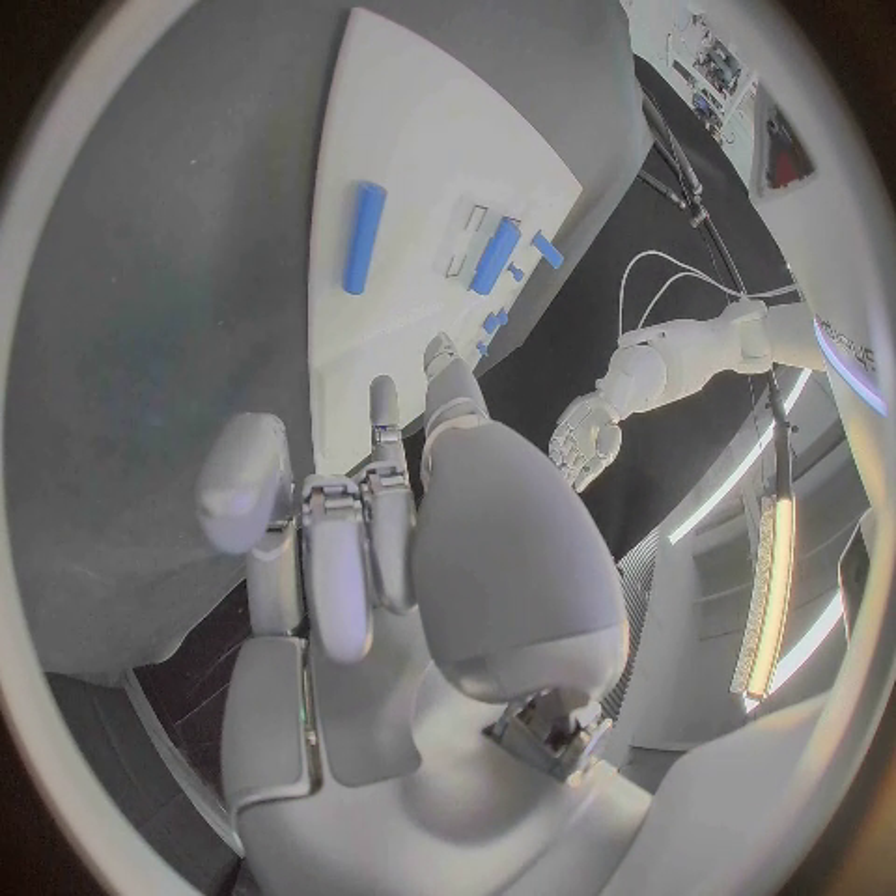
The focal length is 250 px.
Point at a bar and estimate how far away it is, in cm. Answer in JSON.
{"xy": [364, 238], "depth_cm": 10.4}
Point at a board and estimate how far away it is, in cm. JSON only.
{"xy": [430, 170], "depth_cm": 11.2}
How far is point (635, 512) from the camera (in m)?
1.005
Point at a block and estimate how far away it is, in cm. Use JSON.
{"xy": [495, 256], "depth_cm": 18.8}
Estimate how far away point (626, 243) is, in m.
0.509
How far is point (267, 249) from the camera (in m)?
0.086
